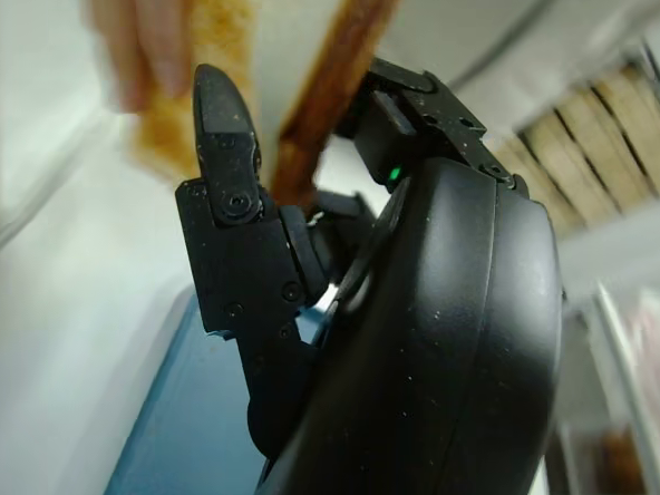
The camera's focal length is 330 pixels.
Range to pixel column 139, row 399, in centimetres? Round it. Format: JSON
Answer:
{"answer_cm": 17}
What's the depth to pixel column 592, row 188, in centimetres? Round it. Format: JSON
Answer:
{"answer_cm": 234}
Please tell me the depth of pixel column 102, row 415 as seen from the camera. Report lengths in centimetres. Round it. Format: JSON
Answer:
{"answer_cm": 16}
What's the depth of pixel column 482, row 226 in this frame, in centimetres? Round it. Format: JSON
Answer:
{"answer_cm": 7}
